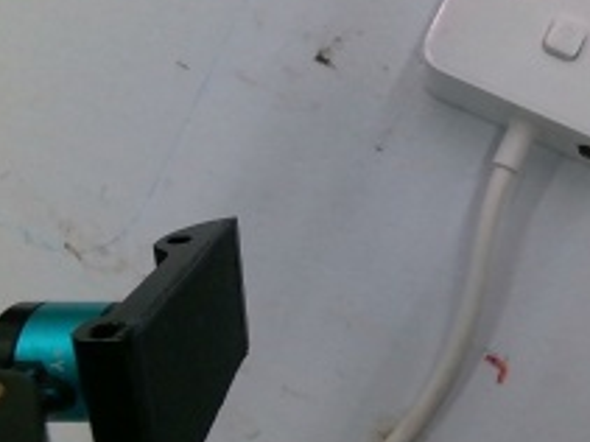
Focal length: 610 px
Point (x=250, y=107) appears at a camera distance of 25 cm.
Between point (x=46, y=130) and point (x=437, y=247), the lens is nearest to point (x=437, y=247).
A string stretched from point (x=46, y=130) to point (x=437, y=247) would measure 17 cm.
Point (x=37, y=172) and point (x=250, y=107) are 9 cm apart.
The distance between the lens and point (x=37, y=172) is 27 cm.
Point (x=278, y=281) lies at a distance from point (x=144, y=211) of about 6 cm.
